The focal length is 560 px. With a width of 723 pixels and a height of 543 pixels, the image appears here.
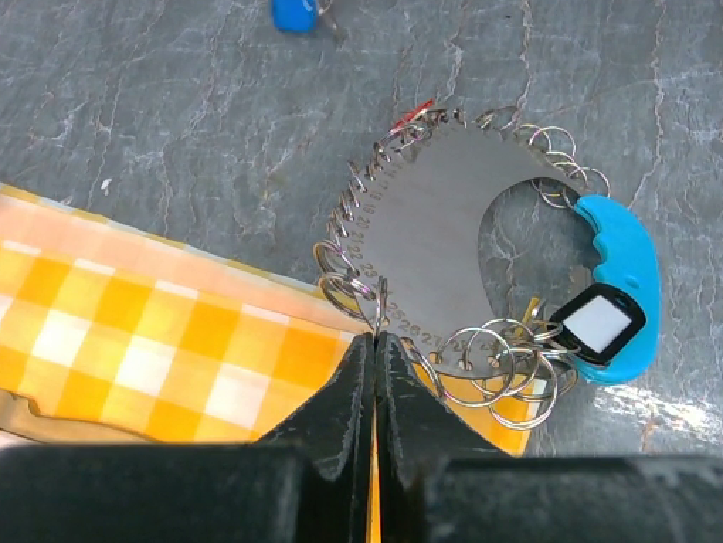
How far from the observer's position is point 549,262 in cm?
25.8

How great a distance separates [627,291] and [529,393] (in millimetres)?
58

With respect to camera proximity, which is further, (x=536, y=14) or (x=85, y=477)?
(x=536, y=14)

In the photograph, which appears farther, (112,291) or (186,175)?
(186,175)

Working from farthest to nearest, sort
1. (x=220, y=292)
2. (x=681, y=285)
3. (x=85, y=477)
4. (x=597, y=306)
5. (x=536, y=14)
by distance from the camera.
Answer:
1. (x=536, y=14)
2. (x=220, y=292)
3. (x=681, y=285)
4. (x=597, y=306)
5. (x=85, y=477)

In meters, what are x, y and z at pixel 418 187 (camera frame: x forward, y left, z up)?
(0.274, -0.028, 0.041)

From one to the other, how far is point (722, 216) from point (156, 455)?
0.924 feet

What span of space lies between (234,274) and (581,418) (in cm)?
17.7

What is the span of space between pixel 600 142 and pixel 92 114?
29.9cm

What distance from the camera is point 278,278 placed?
28.1 centimetres

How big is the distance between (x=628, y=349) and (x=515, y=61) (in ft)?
0.62

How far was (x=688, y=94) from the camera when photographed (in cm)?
27.4

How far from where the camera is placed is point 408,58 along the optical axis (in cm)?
31.7

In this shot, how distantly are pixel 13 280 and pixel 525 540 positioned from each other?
1.136 feet

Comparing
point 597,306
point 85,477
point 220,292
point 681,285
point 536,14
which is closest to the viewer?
point 85,477

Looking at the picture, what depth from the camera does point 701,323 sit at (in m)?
0.23

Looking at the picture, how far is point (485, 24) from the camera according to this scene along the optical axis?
0.32 meters

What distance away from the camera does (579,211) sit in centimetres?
24.5

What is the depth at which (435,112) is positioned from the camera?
29.6cm

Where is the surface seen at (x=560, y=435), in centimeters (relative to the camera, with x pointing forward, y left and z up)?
(23.0, -8.4, -6.9)

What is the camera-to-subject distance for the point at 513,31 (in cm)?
30.9

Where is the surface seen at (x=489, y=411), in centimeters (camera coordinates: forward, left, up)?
(22.7, -5.3, -5.8)
